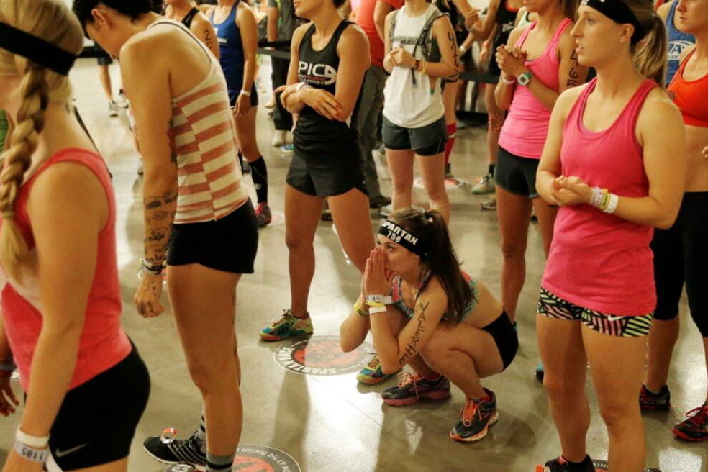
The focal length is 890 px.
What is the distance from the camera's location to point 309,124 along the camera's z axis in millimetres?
3695

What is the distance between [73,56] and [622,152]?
1.31m

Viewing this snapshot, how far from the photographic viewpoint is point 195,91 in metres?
2.33

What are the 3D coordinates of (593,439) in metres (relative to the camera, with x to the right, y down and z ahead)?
(0.87, 0.73, 3.15)

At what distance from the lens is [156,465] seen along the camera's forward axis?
304cm

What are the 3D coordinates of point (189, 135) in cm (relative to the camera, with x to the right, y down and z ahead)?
(-43, -26, 237)

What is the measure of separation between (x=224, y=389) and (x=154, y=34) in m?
1.00

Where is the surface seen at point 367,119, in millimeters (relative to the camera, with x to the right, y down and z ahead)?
(92, -785, 6017)

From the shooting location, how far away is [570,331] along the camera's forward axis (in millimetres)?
2411

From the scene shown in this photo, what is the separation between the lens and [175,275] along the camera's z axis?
249cm

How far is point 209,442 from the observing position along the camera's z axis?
2620 mm

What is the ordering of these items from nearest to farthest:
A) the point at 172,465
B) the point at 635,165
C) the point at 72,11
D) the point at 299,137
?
1. the point at 72,11
2. the point at 635,165
3. the point at 172,465
4. the point at 299,137

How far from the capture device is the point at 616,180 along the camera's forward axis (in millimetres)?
2234

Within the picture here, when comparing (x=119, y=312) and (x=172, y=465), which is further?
(x=172, y=465)

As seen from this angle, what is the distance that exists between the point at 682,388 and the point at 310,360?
5.10ft

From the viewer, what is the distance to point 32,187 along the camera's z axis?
158cm

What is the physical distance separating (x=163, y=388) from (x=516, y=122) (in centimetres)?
176

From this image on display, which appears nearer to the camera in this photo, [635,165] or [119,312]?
[119,312]

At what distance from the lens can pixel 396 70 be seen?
459cm

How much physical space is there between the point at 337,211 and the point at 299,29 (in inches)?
31.8

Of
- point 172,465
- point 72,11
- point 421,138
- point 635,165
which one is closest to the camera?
point 72,11

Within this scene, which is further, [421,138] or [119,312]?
[421,138]

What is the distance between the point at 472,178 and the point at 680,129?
15.8 ft
